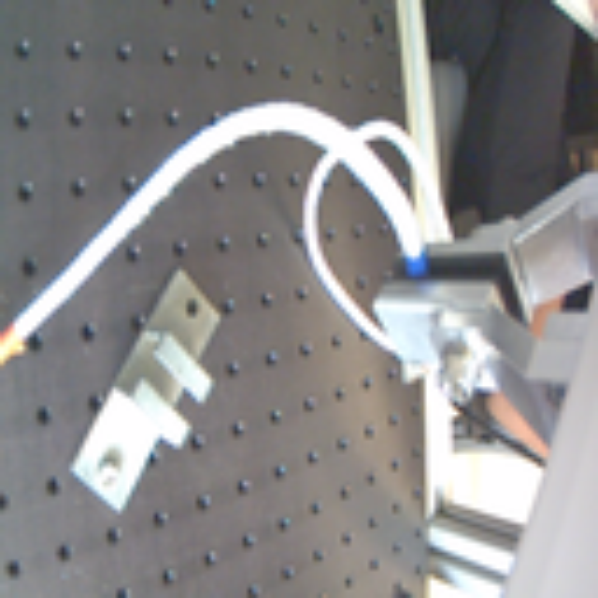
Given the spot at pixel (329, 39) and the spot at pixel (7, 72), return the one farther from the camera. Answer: the spot at pixel (329, 39)
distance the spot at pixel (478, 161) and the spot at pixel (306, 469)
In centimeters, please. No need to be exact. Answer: roughly 60 centimetres
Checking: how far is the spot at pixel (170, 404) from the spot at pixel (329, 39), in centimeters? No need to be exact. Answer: roughly 19 centimetres
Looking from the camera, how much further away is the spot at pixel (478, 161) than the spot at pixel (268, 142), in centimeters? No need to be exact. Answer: roughly 49 centimetres
